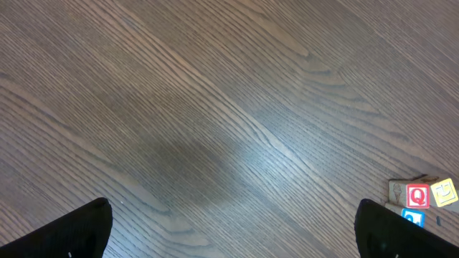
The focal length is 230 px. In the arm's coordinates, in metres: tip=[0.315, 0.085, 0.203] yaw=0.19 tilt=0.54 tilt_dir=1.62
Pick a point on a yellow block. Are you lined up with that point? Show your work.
Yellow block: pixel (443, 190)
Spot straight below the gripper: (214, 168)
Offset right in the image ≈ 0.293 m
Offset up in the image ≈ -0.025 m
Image right, in the arm's axes = (cos(yaw), sin(yaw)) = (cos(0.19), sin(0.19)) = (0.982, 0.189)
Image up, in the arm's axes = (-sin(yaw), cos(yaw)) = (-0.189, 0.982)
Move = offset right × image right + offset up × image up = 0.293 × (0.982, 0.189) + (-0.025) × (-0.189, 0.982) = (0.292, 0.031) m
New position = tip + move = (0.315, 0.085) + (0.292, 0.031) = (0.607, 0.116) m
Length of the move = √(0.292² + 0.031²) = 0.294 m
Lined up (within 0.02 m)? 0.294 ≥ 0.02, so no
